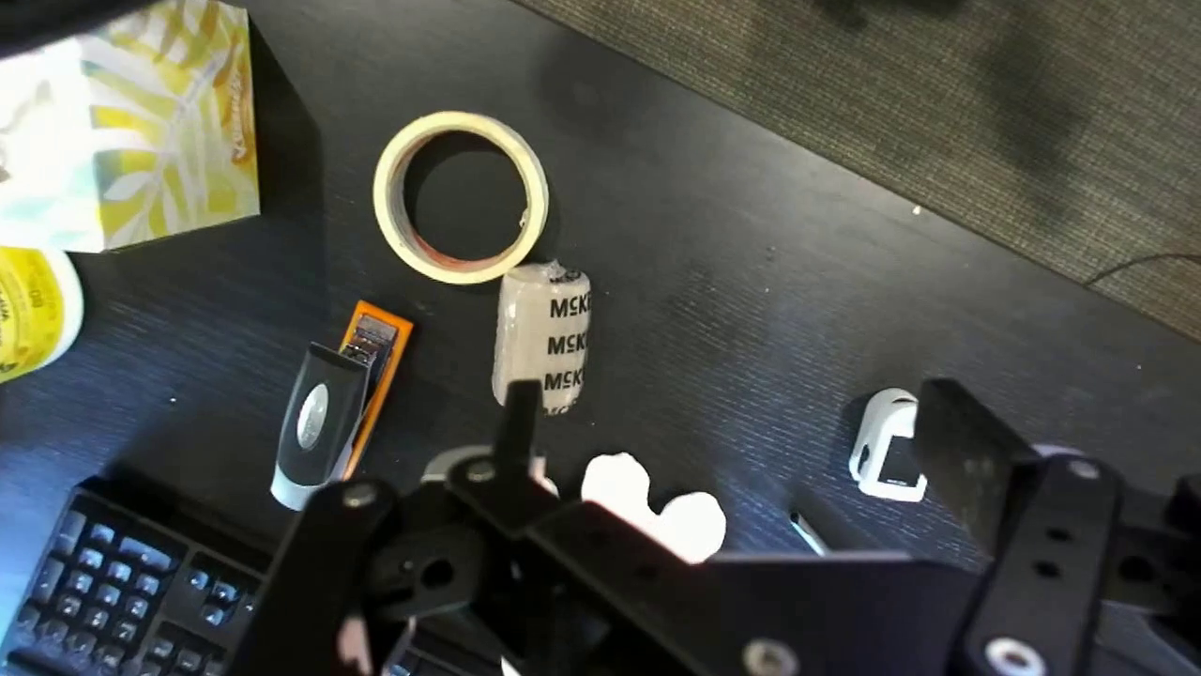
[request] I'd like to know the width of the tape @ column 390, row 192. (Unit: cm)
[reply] approximately 9.4 cm
